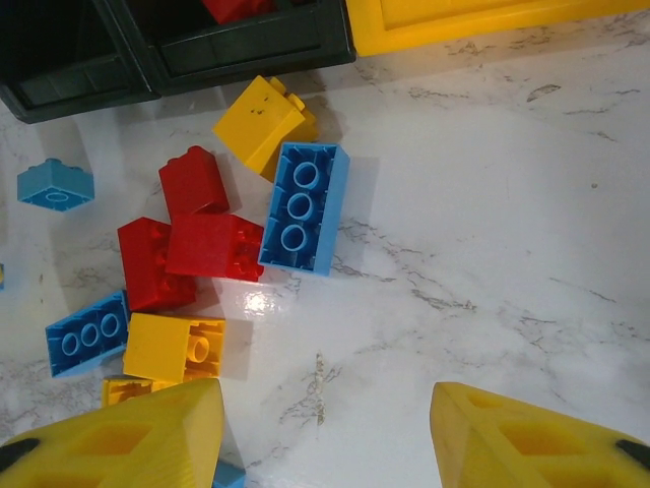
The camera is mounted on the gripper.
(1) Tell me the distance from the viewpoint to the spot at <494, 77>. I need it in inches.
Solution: 7.7 in
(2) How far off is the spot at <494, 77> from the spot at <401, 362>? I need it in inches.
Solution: 5.7 in
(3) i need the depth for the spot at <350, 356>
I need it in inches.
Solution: 7.8 in
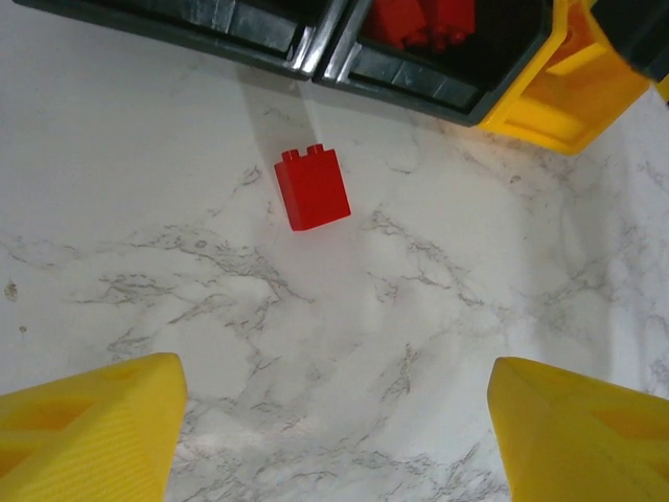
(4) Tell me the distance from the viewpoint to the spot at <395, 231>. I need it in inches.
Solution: 10.6 in
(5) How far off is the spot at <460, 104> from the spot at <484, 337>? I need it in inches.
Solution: 6.9 in
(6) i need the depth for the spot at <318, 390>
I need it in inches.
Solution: 9.5 in
